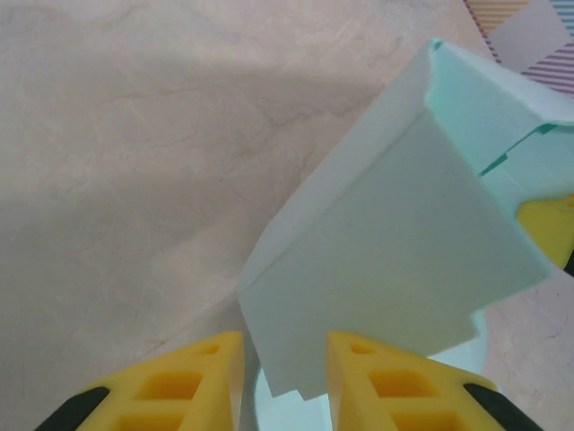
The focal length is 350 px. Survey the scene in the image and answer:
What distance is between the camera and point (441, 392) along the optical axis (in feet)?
0.203

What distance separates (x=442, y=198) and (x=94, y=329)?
14.2 centimetres

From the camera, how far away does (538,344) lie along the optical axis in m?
0.317

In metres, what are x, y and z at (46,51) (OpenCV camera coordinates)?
(-0.118, -0.082, 0.174)

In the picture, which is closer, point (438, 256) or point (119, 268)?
point (438, 256)

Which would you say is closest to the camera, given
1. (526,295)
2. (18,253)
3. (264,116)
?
(18,253)

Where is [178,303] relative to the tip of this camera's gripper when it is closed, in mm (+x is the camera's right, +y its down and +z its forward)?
(-49, 6, 73)

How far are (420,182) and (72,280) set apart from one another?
5.60 inches

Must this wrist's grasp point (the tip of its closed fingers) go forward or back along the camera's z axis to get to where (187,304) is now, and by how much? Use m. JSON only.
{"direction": "forward", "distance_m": 0.075}

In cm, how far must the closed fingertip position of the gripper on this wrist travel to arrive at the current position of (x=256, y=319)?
2.4

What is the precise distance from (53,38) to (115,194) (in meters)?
0.090

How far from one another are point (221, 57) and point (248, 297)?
0.181 m

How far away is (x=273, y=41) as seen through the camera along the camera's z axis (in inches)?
10.58

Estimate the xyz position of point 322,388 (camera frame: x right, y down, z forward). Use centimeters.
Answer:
(1.2, 5.1, 10.4)

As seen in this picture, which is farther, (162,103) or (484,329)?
(484,329)

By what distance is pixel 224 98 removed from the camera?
0.224 meters

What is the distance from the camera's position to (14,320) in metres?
0.132

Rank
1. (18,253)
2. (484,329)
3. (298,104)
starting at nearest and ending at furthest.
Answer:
1. (18,253)
2. (298,104)
3. (484,329)

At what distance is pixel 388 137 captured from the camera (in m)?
0.076

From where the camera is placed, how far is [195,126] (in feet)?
0.674

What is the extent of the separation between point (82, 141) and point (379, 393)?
0.549 feet

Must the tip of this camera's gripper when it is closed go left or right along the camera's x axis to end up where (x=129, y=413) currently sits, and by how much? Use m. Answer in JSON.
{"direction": "left", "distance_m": 0.026}

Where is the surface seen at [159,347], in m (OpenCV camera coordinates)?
(-0.054, 0.058, 0.155)

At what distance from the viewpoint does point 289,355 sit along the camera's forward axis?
0.354 ft

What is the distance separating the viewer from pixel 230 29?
0.818 ft

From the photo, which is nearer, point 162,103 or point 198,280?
point 198,280

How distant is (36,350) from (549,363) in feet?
1.279
